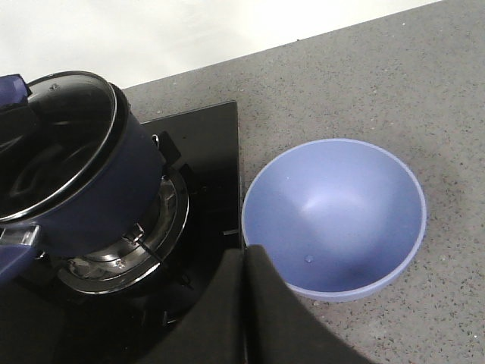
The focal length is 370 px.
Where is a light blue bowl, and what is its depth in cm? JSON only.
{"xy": [334, 208], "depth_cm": 37.0}
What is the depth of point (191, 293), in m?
0.375
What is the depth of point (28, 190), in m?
0.317
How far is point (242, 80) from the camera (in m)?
0.561
